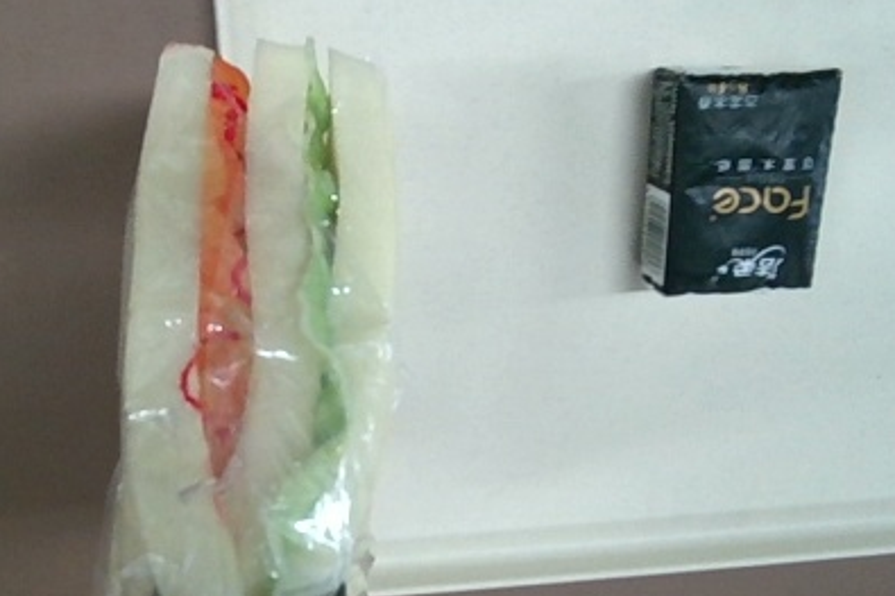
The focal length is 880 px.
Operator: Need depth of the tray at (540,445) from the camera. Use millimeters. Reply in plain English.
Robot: The depth of the tray at (540,445) is 343 mm.
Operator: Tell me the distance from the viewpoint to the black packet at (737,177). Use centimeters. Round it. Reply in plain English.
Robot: The z-distance from the camera to the black packet at (737,177) is 29 cm.
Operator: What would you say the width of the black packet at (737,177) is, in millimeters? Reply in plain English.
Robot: A grasp on the black packet at (737,177) requires a jaw opening of about 57 mm.
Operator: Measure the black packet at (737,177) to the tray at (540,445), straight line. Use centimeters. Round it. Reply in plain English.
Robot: The 3D distance between the black packet at (737,177) and the tray at (540,445) comes to 12 cm.
